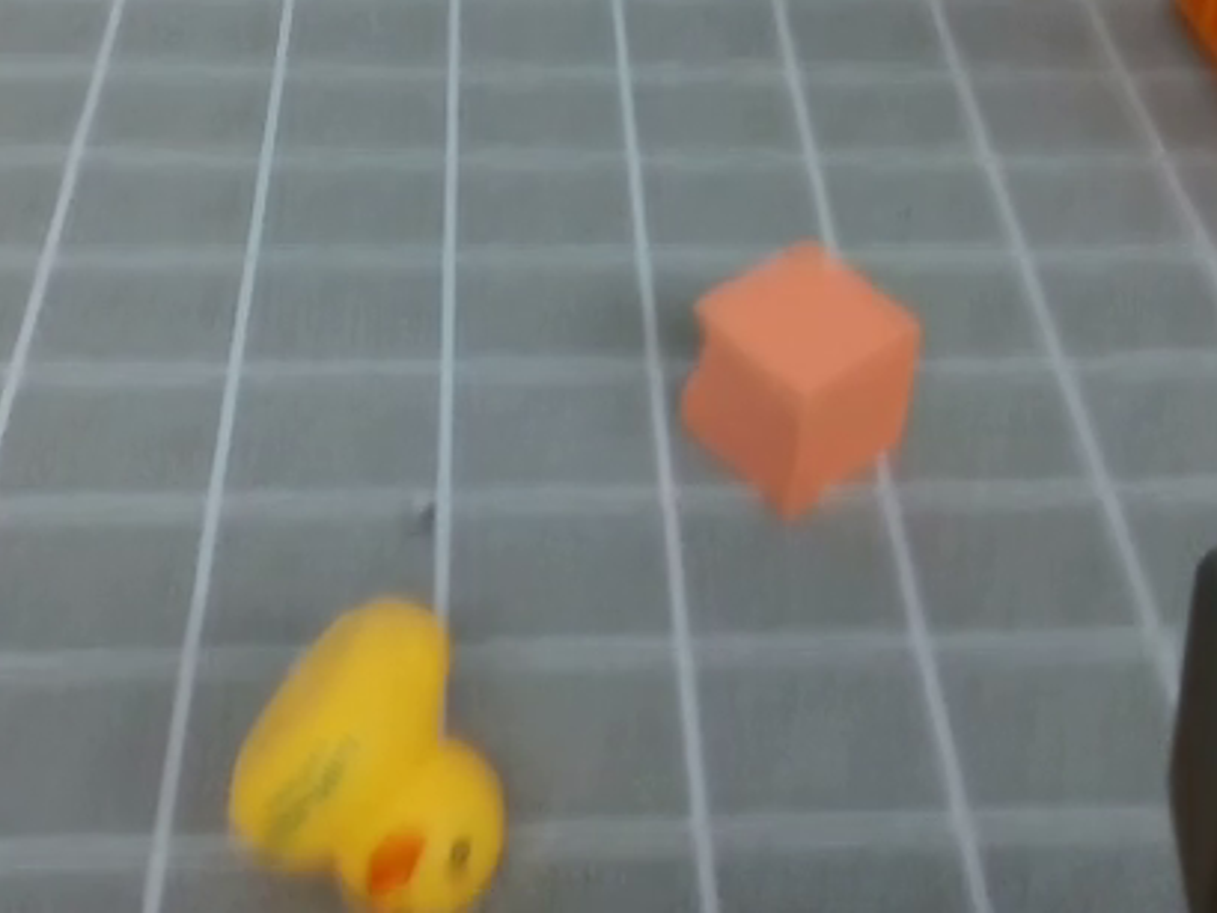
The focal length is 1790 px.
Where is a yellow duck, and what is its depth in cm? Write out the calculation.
Position in the image: (352, 786)
Endpoints: (269, 704), (500, 801)
Span in pixels = √((500 − 269)² + (801 − 704)²) = 251 px
True span ≈ 4.4 cm
Distance = focal length × true span / span in pixels = 1790 × 4.4 / 251 = 31.4 cm
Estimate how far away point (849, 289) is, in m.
0.399
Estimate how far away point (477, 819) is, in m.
0.304
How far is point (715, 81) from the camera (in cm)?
52.6
